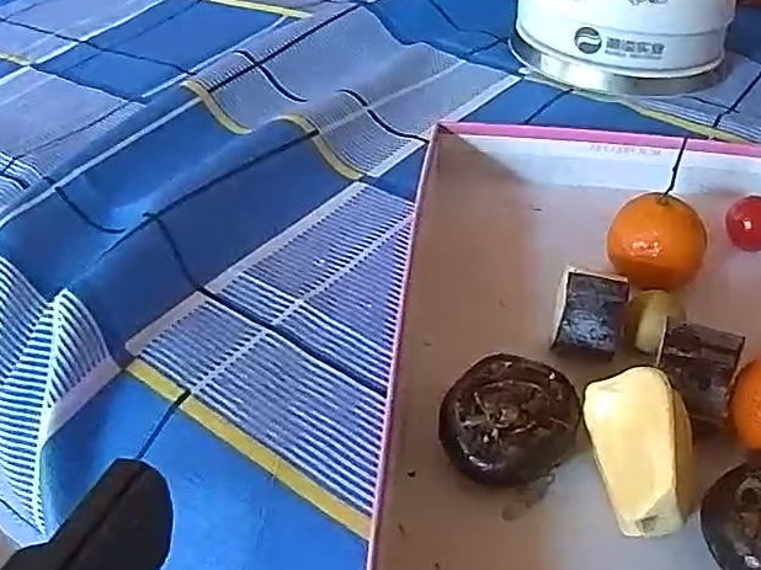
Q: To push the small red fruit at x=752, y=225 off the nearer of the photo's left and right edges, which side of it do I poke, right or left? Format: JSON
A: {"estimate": "left"}
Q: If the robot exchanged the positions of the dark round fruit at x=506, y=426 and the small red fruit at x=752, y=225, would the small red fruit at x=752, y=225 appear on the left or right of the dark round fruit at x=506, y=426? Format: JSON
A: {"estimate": "left"}
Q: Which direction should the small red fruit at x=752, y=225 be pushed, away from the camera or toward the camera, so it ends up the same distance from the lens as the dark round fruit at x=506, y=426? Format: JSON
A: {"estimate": "toward the camera"}
